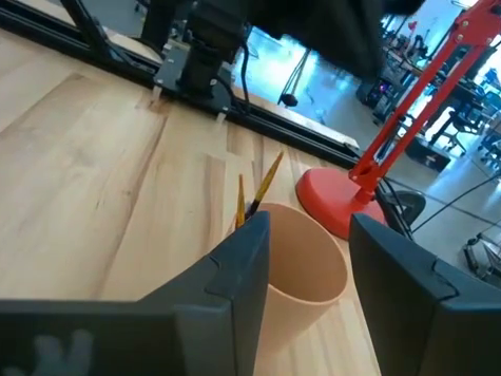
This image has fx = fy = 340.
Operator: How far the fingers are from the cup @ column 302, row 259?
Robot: 13.1 cm
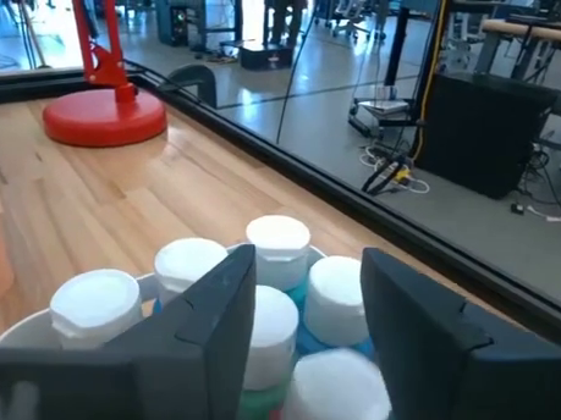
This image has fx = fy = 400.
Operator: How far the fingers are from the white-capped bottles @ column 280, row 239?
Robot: 4.9 cm
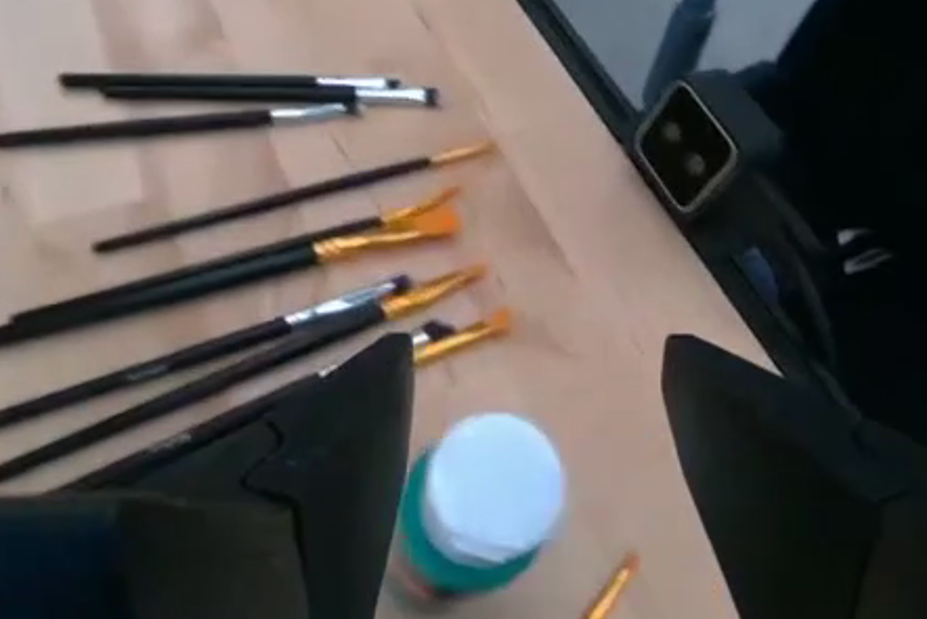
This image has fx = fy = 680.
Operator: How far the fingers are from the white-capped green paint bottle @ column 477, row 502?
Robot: 3.5 cm
